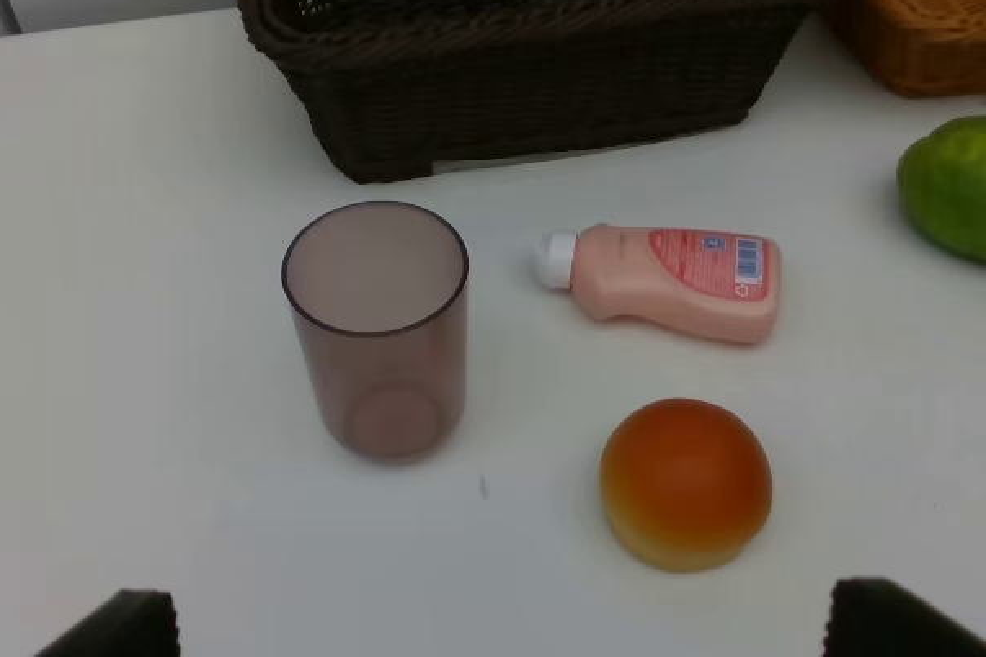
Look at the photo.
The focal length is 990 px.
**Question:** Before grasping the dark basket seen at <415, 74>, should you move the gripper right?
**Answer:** no

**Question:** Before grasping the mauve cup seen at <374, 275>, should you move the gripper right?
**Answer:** no

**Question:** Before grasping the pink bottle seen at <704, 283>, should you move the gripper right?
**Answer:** yes

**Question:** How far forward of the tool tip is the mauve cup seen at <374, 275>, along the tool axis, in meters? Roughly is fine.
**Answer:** 0.27 meters.

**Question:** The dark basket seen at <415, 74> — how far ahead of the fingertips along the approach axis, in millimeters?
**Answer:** Still 380 millimeters.

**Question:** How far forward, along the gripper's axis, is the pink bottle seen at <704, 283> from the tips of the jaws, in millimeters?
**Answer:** About 326 millimeters along the axis.

